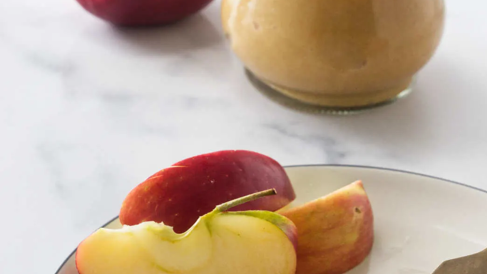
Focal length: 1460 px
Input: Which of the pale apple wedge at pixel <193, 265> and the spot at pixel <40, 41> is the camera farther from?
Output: The spot at pixel <40, 41>.
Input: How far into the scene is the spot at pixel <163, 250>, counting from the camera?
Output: ~46.7cm.
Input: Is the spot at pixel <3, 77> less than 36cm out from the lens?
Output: No.
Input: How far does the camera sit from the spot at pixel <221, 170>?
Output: ~48.9cm.
